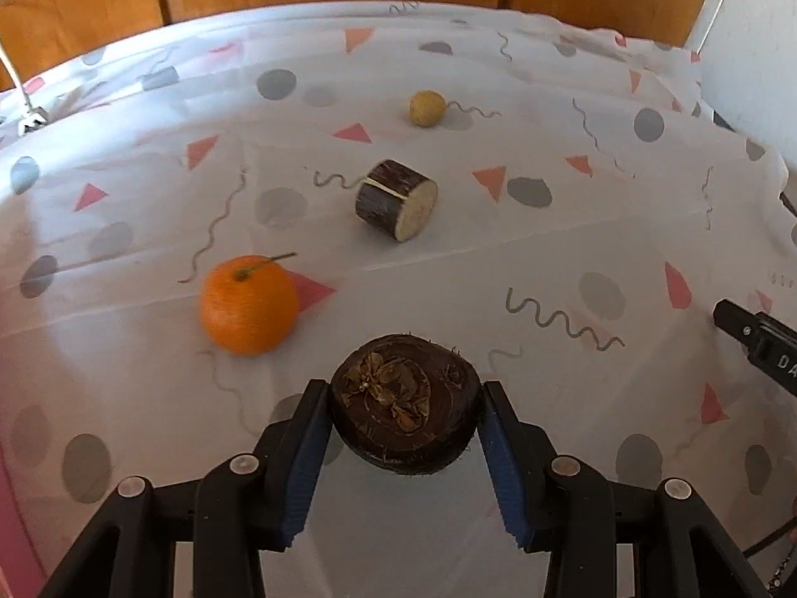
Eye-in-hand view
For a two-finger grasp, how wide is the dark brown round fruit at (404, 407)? 4.3 centimeters.
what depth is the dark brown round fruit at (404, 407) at 10.4 centimeters.
